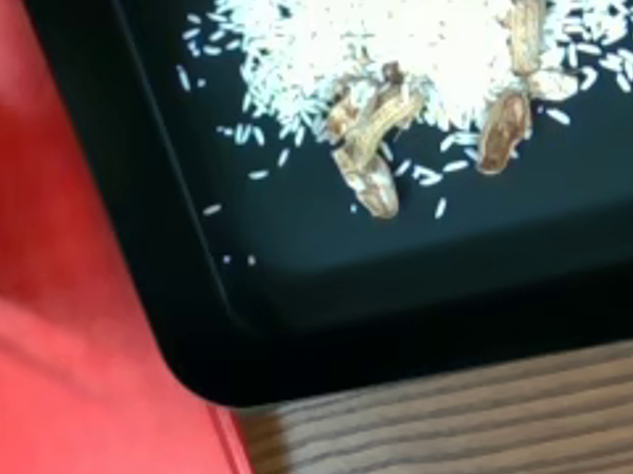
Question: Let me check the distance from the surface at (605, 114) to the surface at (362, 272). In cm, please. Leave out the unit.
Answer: 8.8

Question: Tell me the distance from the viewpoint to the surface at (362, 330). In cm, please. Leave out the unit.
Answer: 29.6

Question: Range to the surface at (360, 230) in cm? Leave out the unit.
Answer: 28.9

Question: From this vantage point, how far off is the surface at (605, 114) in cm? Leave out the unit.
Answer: 26.2

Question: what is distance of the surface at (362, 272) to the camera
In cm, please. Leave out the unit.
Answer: 29.3

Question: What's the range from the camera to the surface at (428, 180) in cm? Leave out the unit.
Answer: 27.9

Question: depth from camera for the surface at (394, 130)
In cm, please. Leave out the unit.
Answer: 27.5

